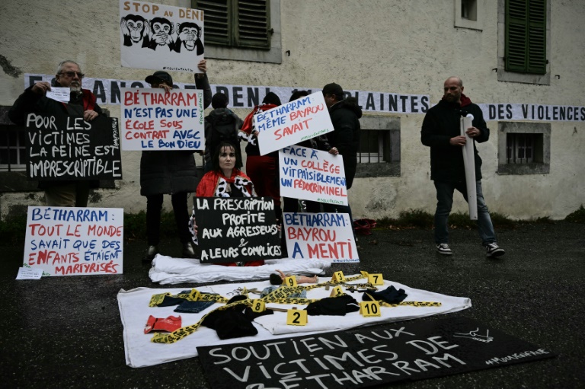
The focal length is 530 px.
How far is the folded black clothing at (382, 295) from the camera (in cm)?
385.5
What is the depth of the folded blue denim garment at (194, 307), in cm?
367.4
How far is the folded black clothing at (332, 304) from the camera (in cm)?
355.3
